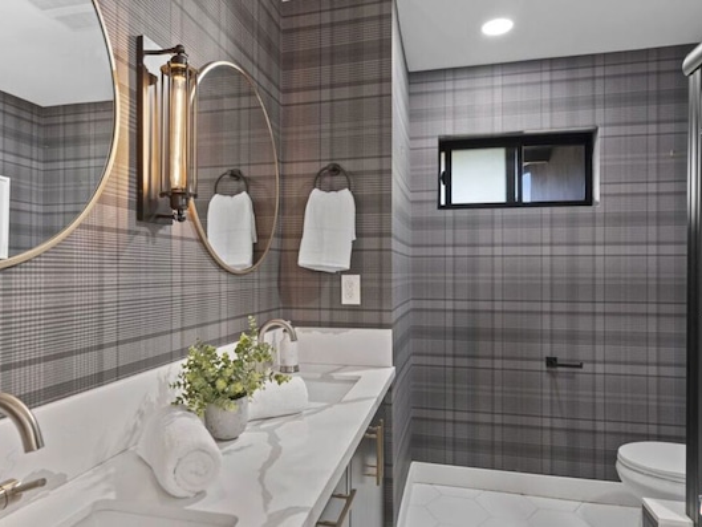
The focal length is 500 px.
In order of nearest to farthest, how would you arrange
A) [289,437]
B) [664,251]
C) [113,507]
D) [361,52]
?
1. [113,507]
2. [289,437]
3. [361,52]
4. [664,251]

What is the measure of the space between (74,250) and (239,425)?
1.81 feet

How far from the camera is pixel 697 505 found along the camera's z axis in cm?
170

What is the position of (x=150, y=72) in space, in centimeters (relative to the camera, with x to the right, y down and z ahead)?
(-50, -48, 123)

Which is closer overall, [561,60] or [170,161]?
[170,161]

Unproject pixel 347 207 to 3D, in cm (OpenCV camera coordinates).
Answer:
(-2, -23, 207)

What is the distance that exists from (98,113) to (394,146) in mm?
1359

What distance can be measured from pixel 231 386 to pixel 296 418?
0.29 metres

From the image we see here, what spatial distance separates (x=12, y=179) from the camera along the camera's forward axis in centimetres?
87

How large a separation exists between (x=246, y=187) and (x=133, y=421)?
918mm

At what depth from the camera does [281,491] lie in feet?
3.02

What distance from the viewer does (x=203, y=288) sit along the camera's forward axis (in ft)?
5.02

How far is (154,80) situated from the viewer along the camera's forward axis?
1246 mm

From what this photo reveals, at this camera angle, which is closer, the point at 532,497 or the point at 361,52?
the point at 361,52

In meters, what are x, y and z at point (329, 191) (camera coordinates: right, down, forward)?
(-0.09, -0.31, 2.16)

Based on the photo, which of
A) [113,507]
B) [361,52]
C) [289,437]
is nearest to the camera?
[113,507]

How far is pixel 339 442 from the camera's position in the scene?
1.20m

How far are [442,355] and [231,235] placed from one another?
5.61 feet

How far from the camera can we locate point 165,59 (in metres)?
1.29

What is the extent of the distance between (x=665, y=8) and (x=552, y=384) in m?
1.95

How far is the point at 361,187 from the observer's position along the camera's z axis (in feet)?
7.01

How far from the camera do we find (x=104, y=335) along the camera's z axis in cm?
110
